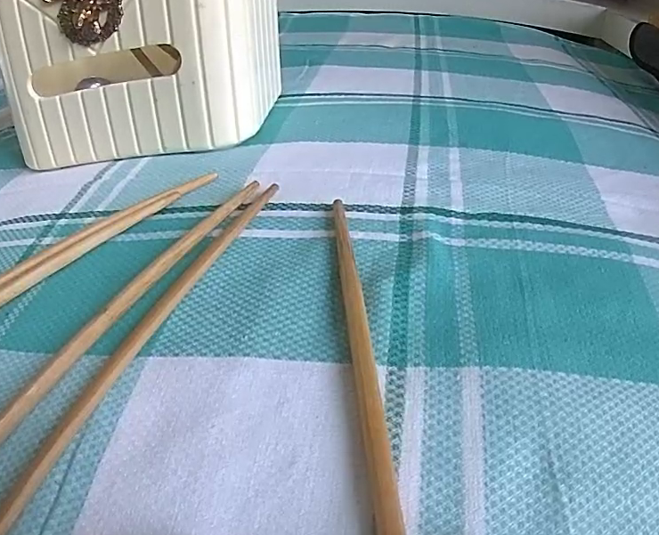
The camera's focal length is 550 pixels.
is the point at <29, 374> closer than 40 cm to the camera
yes

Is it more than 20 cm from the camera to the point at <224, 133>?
yes

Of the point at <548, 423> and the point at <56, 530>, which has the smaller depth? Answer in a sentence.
Comparing how far the point at <548, 423> and the point at <56, 530> are from the camera, the nearer is the point at <56, 530>.

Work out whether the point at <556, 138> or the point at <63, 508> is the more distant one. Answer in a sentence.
When the point at <556, 138> and the point at <63, 508> are compared by camera distance, the farther is the point at <556, 138>.

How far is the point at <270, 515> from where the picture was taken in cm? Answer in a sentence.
Relative to the camera, the point at <270, 515> sits at a depth of 12.3 cm.

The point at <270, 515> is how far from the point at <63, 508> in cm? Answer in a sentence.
distance from the point at <63, 508> to the point at <270, 515> is roughly 5.8 cm

